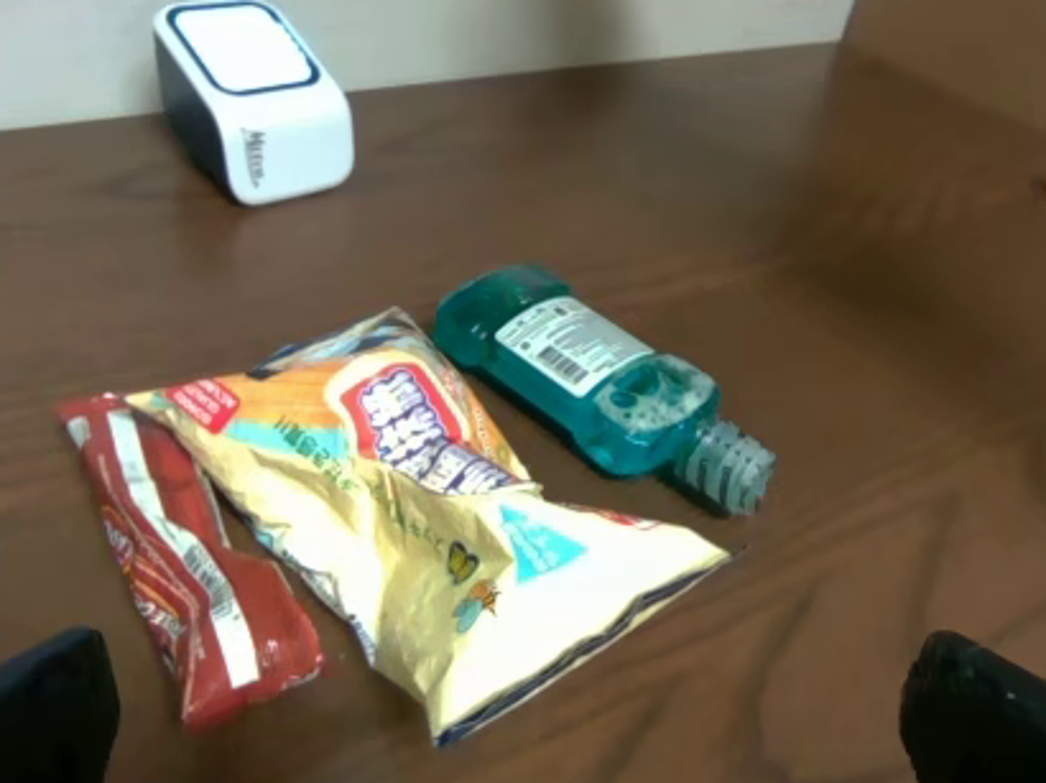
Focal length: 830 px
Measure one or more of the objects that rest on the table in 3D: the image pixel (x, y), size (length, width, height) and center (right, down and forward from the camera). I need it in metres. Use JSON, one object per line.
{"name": "red snack wrapper", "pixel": [225, 623], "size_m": [0.157, 0.042, 0.033], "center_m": [-0.126, 0.053, 0.297]}
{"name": "yellow snack bag", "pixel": [360, 457], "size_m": [0.183, 0.120, 0.069], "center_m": [-0.038, 0.037, 0.310]}

